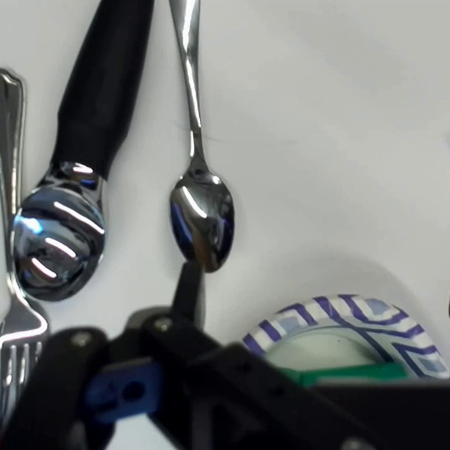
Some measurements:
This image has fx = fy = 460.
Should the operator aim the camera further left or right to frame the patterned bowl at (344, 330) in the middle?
Right
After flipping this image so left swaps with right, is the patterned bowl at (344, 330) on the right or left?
Left
